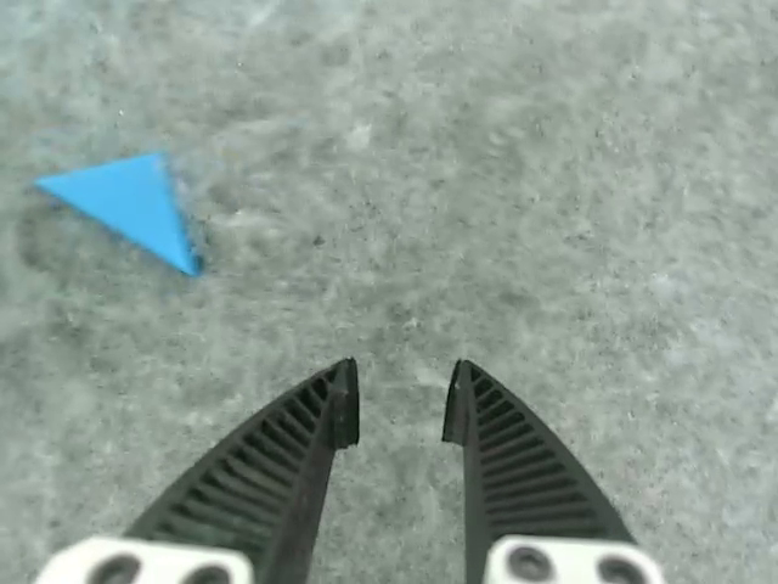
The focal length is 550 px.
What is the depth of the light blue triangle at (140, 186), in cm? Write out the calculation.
Actual size ≈ 2.3 cm
Endpoints: (115, 230), (160, 154)
Apparent size = √((160 − 115)² + (230 − 154)²) = 88 px
Depth = focal length × actual size ÷ apparent size = 550 × 2.3 ÷ 88 = 14.4 cm
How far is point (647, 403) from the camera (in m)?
0.180
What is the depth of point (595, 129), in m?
0.185
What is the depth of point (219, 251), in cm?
15.6
